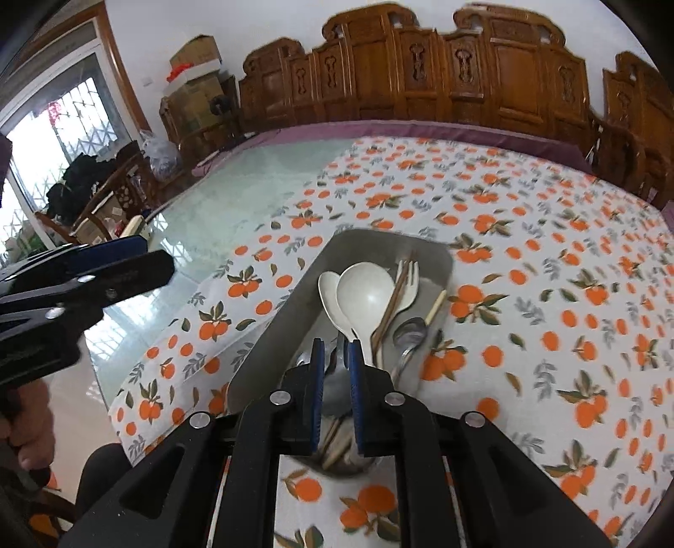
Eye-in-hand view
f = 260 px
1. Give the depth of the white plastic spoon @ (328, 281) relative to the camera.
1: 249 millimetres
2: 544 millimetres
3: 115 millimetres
1
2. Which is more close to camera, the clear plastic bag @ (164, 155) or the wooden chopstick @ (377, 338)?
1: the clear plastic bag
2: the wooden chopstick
2
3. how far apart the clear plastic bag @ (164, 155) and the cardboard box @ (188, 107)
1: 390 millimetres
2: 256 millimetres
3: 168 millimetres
1
